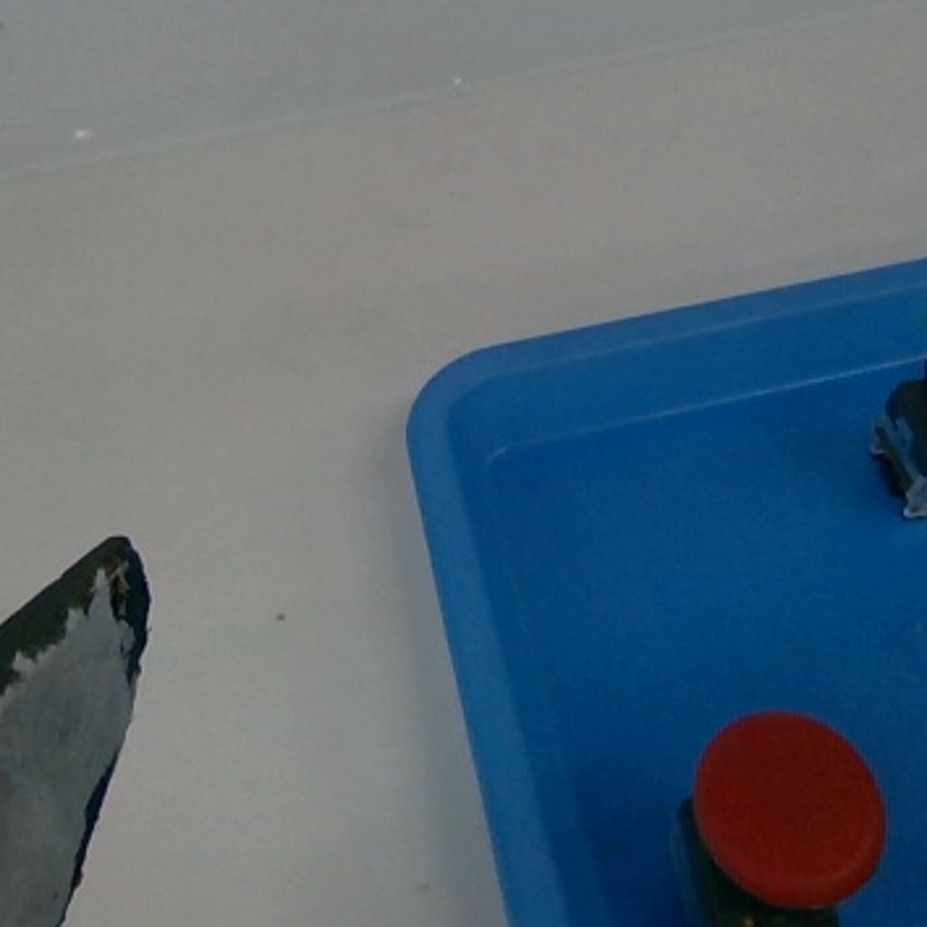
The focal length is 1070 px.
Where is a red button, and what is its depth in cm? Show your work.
Position in the image: (786, 807)
Endpoints: (727, 873), (853, 747)
Span in the image = sqrt((853 - 727)^2 + (873 - 747)^2) = 178 px
Actual span ≈ 3.7 cm
Distance = focal length * actual span / span in the image = 1070 * 3.7 / 178 = 22.2 cm
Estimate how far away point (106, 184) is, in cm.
50.4
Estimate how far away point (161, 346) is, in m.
0.424
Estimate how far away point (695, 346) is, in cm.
36.7
